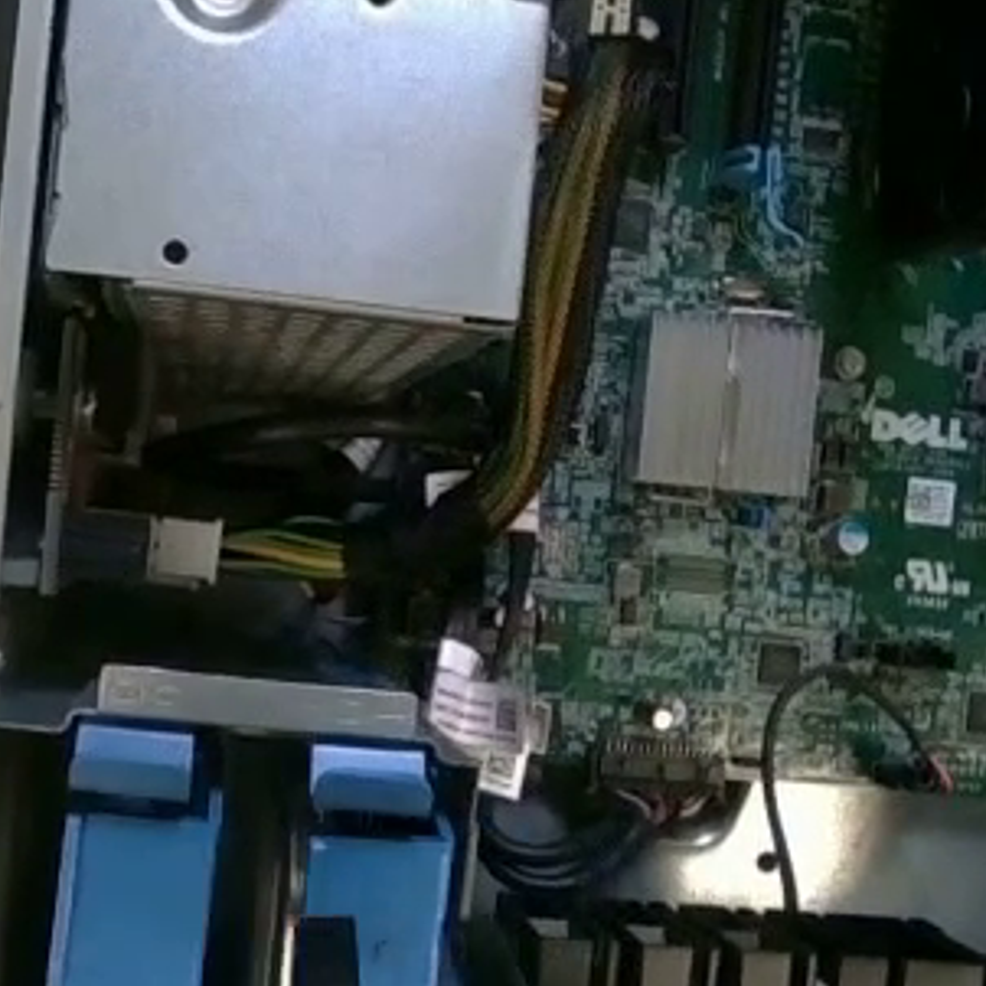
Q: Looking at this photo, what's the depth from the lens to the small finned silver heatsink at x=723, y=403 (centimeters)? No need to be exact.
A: 31 centimeters.
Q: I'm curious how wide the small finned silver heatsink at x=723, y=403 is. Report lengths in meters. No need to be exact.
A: 0.04 meters.
